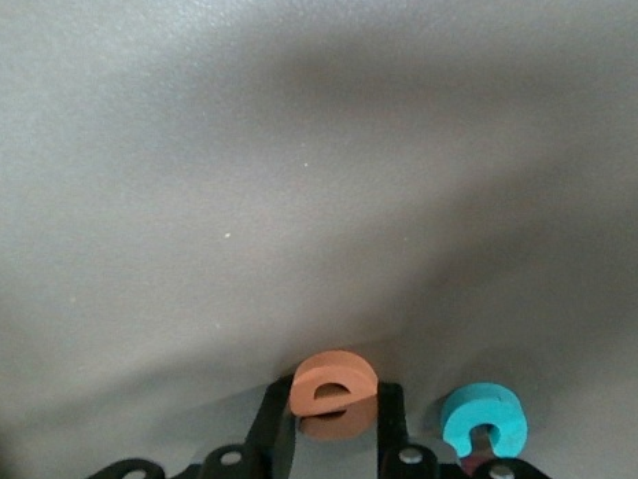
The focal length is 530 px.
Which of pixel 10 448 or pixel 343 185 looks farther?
pixel 10 448

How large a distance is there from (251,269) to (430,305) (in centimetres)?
4.9

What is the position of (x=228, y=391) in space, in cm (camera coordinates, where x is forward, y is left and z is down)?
(16.1, 2.6, 4.5)

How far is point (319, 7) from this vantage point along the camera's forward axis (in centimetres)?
12.0

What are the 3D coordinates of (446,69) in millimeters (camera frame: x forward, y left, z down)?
(122, -30, -40)

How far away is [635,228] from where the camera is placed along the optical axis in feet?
0.431

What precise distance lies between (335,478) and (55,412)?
3.43 inches

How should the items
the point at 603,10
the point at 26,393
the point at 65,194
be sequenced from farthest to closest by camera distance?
the point at 26,393
the point at 65,194
the point at 603,10

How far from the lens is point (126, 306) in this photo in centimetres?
15.3

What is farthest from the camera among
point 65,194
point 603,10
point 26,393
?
point 26,393

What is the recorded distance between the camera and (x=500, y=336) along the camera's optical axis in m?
0.146

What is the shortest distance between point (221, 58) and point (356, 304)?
0.236 ft

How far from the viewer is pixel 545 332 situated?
5.70 inches

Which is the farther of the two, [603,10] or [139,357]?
[139,357]

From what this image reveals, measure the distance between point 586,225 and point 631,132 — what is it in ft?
0.084

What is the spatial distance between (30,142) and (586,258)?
146 mm

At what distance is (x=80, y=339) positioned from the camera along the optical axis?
0.520 ft

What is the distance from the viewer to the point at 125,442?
0.561 ft

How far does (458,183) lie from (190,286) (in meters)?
0.077

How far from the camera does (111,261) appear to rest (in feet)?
0.487

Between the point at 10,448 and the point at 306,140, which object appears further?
the point at 10,448

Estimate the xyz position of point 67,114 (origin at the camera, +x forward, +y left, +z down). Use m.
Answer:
(0.135, 0.061, -0.031)

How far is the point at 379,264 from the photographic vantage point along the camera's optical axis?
14.2cm
